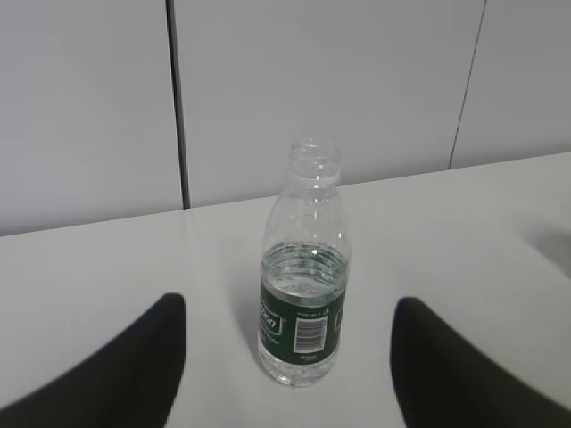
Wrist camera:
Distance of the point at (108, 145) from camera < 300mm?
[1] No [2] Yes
[1] No
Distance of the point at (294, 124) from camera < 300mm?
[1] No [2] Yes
[1] No
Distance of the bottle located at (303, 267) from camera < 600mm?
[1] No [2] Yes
[2] Yes
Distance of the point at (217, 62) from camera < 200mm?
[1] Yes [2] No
[2] No
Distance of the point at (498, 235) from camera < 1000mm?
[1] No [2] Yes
[2] Yes
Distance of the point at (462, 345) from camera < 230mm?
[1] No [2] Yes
[2] Yes
